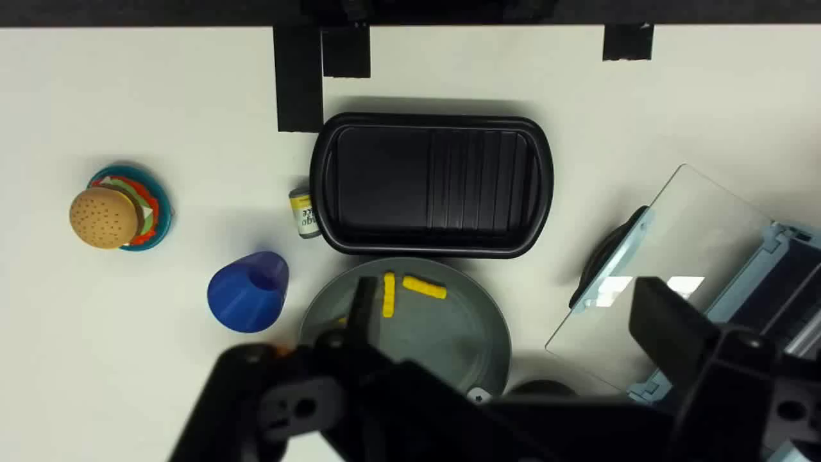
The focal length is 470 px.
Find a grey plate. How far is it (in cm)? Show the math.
Position in the image: (442, 331)
Edges: (323, 288), (510, 348)
Apparent size = sqrt((510 - 323)**2 + (348 - 288)**2) = 196 px
Real size ~ 23.2 cm
Distance from the camera = focal length * real size / apparent size = 470 * 23.2 / 196 = 55.6 cm
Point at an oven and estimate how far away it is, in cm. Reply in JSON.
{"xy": [773, 292], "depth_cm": 49.2}
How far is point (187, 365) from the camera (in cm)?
61.0
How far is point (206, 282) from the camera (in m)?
0.575
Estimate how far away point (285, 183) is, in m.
0.538
